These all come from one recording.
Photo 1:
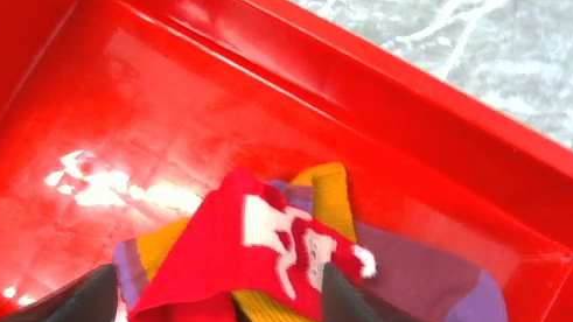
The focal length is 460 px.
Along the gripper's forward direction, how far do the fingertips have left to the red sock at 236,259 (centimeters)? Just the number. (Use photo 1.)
4.7
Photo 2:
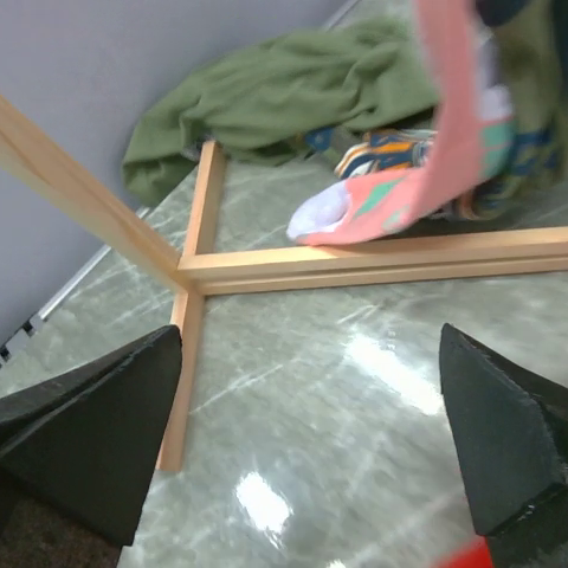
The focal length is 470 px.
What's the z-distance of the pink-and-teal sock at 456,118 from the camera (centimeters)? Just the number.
20.0
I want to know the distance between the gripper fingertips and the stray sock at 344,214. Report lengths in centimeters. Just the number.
18.9
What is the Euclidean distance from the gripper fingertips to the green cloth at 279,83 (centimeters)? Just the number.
28.8
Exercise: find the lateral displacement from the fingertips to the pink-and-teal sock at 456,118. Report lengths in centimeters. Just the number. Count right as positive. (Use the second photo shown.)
+6.2
